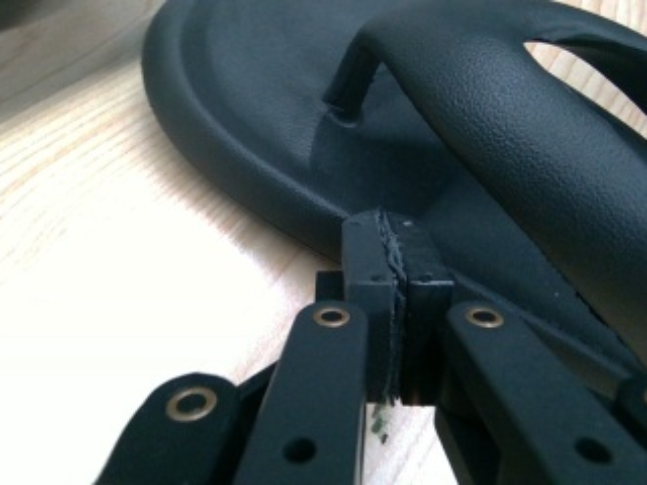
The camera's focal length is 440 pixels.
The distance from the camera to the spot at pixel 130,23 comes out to fourteen centimetres.
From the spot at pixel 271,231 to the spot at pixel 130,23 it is nine centimetres.
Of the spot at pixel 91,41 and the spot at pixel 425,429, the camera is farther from the spot at pixel 91,41.
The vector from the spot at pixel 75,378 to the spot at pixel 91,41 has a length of ten centimetres.
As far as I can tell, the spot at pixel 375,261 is eight centimetres from the camera.
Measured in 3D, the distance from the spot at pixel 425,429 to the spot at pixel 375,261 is five centimetres.
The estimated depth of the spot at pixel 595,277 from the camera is eight centimetres.
